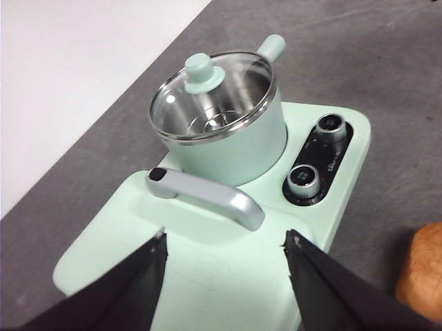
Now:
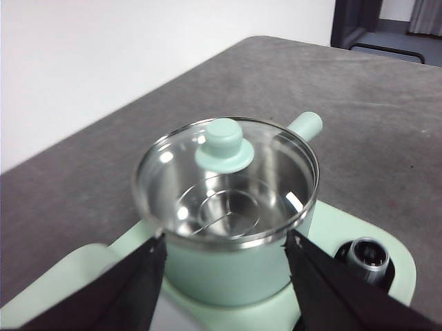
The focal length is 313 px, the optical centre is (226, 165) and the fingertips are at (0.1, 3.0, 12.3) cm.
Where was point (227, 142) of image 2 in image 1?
[201, 68]
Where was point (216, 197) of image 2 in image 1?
[215, 119]
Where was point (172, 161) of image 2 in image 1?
[175, 101]
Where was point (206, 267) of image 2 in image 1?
[212, 154]
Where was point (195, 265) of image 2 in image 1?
[204, 155]
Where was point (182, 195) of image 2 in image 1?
[191, 124]
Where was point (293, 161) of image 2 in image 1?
[259, 74]
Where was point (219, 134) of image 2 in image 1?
[194, 64]
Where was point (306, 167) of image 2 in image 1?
[267, 73]
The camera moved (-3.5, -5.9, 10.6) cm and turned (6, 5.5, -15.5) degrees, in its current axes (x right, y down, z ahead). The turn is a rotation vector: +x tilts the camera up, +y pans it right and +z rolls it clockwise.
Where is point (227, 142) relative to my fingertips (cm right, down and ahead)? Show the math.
Same point in image 1: (201, 68)
Lens distortion: small
Without the rotation = (201, 68) rotated by (-6, -5.5, 15.5) degrees = (194, 95)
Parallax in y = 95 - 142 = -47 px
Pixels from centre = 95 - 165 = -70 px
Depth = (focal length * move down - pixels from centre * move ahead) / parallax = (313 * (-5.9) - (-70) * 10.6) / (-47) = (-1846.7 - (-742)) / (-47) = -1104.7 / (-47) = 23.5 cm
Right of the camera = (x - centre x) * depth / focal length = (227 - 226) * 23.5 / 313 = 0.1 cm
Down from the camera = (y - centre y) * depth / focal length = (142 - 165) * 23.5 / 313 = -1.7 cm
From the fingertips = (right, down, depth) - fingertips = (0.1, -1.7, 23.5) - (0.1, 3.0, 12.3) = (0.0, -4.7, 11.2) cm
Between the fingers? no
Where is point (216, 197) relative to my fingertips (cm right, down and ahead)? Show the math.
Same point in image 1: (215, 119)
Lens distortion: small
Without the rotation = (215, 119) rotated by (-6, -5.5, 15.5) degrees = (194, 146)
Parallax in y = 146 - 197 = -51 px
Pixels from centre = 146 - 165 = -19 px
Depth = (focal length * move down - pixels from centre * move ahead) / parallax = (313 * (-5.9) - (-19) * 10.6) / (-51) = (-1846.7 - (-201.4)) / (-51) = -1645.3 / (-51) = 32.3 cm
Right of the camera = (x - centre x) * depth / focal length = (216 - 226) * 32.3 / 313 = -1.0 cm
Down from the camera = (y - centre y) * depth / focal length = (197 - 165) * 32.3 / 313 = 3.3 cm
From the fingertips = (right, down, depth) - fingertips = (-1.0, 3.3, 32.3) - (0.1, 3.0, 12.3) = (-1.1, 0.3, 20.0) cm
Between the fingers? no
